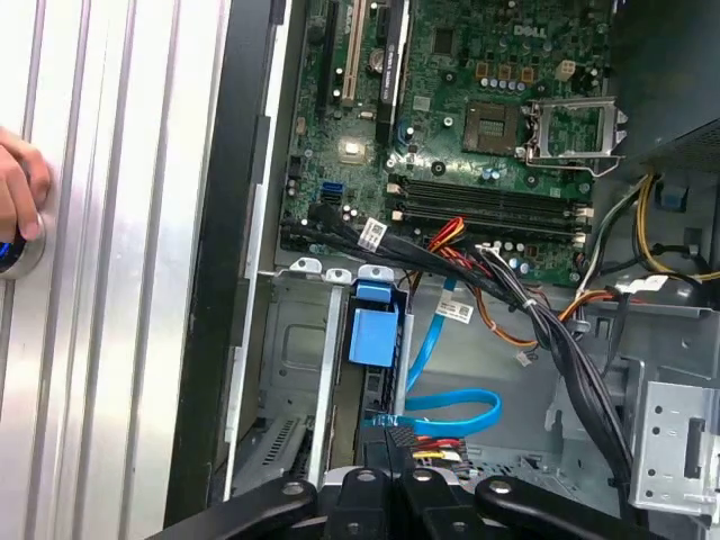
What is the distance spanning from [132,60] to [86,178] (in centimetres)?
11.0

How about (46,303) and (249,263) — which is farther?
(46,303)

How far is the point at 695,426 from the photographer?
0.690ft

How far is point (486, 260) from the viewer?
1.012 feet

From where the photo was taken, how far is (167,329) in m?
0.378

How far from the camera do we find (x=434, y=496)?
0.107m

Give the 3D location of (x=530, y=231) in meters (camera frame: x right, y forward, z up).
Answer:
(0.129, 0.331, 0.033)

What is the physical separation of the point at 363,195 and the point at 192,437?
22.5 cm

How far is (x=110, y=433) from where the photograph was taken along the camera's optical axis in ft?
1.239

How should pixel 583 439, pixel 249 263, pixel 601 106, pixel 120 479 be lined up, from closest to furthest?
pixel 249 263 → pixel 583 439 → pixel 601 106 → pixel 120 479

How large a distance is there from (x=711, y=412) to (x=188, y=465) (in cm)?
24.6

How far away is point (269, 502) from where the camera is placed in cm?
10.3

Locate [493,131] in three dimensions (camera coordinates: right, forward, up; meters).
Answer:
(0.110, 0.360, 0.116)

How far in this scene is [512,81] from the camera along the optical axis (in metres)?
0.358

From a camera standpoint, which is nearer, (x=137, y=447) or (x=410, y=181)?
(x=410, y=181)

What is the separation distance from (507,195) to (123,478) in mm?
397

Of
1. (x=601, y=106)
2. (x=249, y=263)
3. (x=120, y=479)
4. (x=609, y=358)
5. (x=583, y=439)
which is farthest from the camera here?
(x=120, y=479)

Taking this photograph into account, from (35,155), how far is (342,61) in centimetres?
27.0

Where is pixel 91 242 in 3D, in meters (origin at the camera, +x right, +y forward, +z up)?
(-0.228, 0.380, 0.028)

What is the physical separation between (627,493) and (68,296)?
1.405ft

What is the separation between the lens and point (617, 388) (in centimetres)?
35.5

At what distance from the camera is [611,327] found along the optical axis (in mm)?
298
